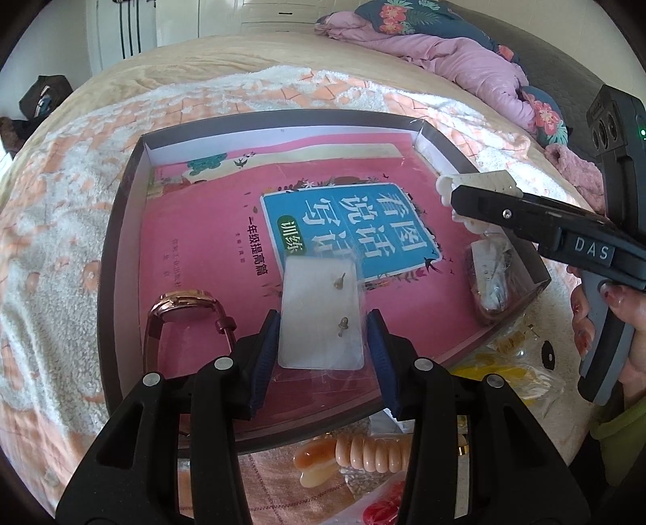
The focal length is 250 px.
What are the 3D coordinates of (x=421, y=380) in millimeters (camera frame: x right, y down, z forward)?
(31, 39, 67)

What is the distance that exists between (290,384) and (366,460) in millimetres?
53

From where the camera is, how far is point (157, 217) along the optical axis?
153 mm

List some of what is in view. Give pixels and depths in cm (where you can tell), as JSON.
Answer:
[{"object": "clear plastic earring card", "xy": [319, 315]}, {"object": "rose-gold watch", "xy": [182, 307], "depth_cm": 10.0}, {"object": "pink book", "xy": [210, 242], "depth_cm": 14.9}, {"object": "peach-and-white blanket", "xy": [60, 282]}, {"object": "dark shallow box", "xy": [133, 226], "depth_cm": 13.2}]

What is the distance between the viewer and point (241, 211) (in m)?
0.166

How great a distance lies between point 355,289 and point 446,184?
0.096m

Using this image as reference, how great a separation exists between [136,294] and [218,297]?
0.055 m

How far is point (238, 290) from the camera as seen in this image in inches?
5.37

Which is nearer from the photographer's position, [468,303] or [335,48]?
[468,303]

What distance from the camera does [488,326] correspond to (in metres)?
0.132

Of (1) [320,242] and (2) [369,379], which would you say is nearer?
(2) [369,379]

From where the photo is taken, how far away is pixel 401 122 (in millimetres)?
242

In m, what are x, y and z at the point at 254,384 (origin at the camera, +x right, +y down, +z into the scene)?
(-0.022, 0.041, 0.071)

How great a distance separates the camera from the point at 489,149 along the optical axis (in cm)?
30.2

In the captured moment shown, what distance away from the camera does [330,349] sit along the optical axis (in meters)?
0.117

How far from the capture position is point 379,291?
152mm

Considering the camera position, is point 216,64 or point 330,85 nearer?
point 330,85

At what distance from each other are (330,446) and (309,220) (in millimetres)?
138
